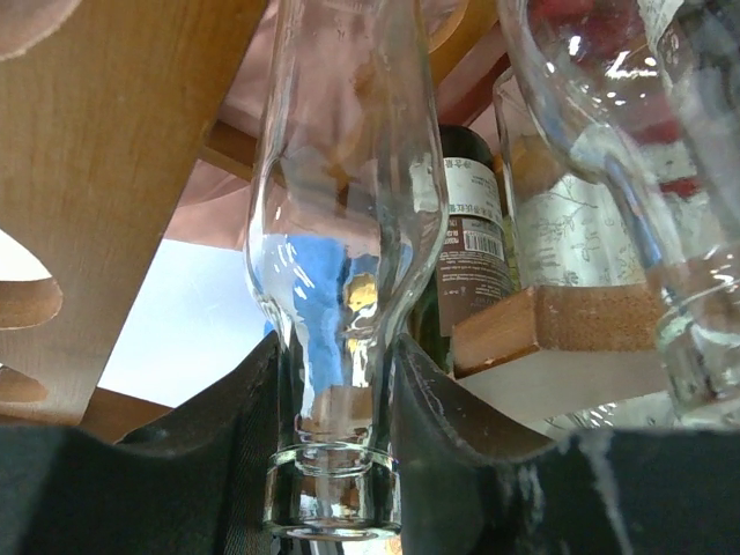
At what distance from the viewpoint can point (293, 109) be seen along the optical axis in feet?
0.39

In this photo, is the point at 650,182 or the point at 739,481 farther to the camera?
the point at 650,182

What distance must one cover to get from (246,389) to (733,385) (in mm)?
80

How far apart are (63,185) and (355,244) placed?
0.06 m

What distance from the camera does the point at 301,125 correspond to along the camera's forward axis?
11.7 cm

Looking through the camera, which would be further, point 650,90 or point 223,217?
point 223,217

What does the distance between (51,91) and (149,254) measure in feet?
0.12

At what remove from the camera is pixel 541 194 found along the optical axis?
332 millimetres

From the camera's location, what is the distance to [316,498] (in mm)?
109

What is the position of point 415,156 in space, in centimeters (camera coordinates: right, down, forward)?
(1.1, -3.0, 12.4)

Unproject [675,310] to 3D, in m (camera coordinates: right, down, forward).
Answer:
(0.049, 0.005, 0.082)

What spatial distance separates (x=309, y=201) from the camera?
116 mm

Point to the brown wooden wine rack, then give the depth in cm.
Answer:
(78, 174), 7.3 cm

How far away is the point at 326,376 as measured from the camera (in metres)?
0.12

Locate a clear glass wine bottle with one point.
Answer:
(345, 195)

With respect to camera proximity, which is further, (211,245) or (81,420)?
(211,245)

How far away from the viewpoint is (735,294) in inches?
3.02

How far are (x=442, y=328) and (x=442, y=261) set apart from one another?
4.2cm

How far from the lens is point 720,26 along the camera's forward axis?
0.09m
